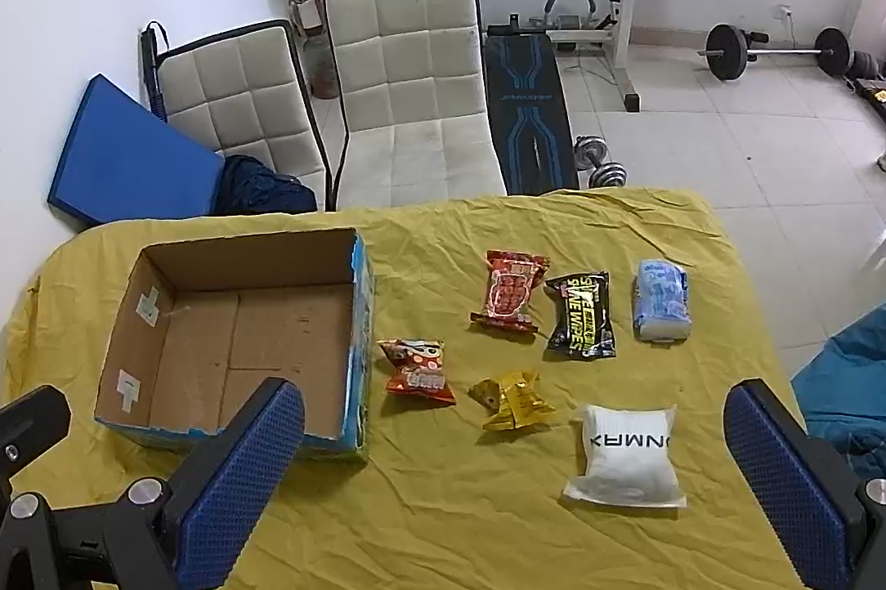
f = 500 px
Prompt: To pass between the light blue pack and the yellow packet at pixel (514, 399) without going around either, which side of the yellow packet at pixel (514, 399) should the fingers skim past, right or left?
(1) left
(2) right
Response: 2

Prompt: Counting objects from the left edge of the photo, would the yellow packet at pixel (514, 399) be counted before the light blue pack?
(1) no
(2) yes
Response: 2

